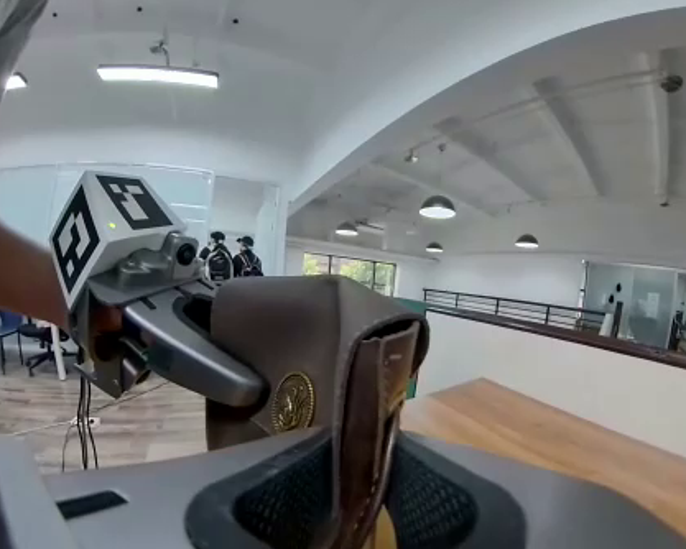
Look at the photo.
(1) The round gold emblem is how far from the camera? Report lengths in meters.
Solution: 0.12 meters from the camera.
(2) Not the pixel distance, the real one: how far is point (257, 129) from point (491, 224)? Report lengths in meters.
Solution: Best guess: 5.78 meters.
